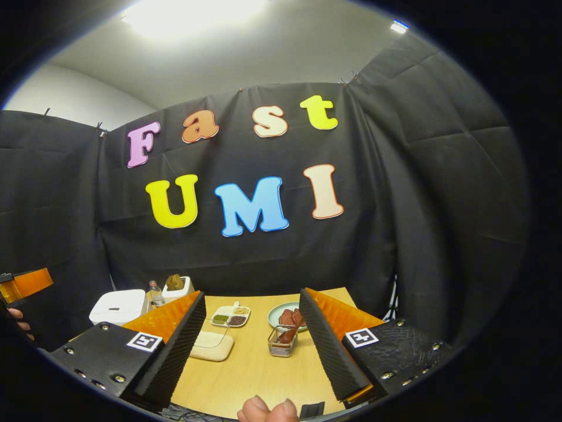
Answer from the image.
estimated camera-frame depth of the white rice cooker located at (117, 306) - 16.8 in.
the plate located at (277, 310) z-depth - 26.4 in.
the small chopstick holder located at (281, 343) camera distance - 16.0 in.
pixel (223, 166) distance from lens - 35.9 in.
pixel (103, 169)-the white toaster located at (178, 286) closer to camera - The white toaster located at (178, 286).
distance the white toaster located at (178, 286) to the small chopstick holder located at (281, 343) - 20.5 in.
